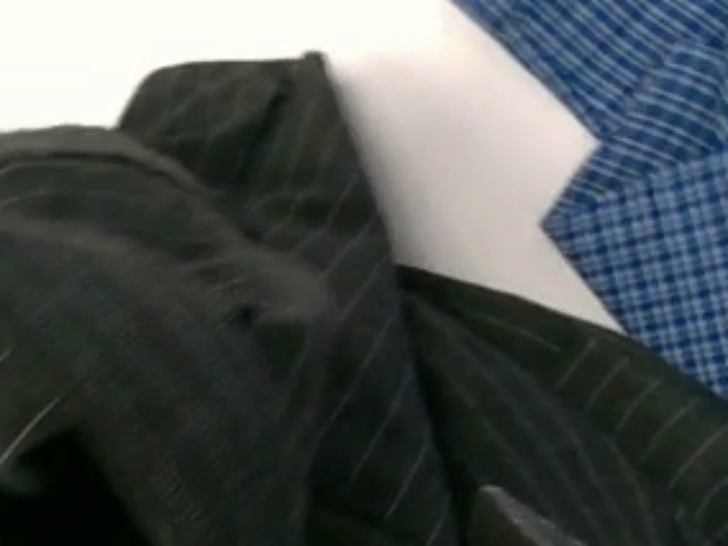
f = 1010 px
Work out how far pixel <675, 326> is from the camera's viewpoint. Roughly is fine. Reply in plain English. Roughly 13 inches from the viewpoint.
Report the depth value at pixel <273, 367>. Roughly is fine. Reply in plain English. Approximately 7 inches.
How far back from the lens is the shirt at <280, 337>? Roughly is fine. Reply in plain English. Estimated at 7 inches.
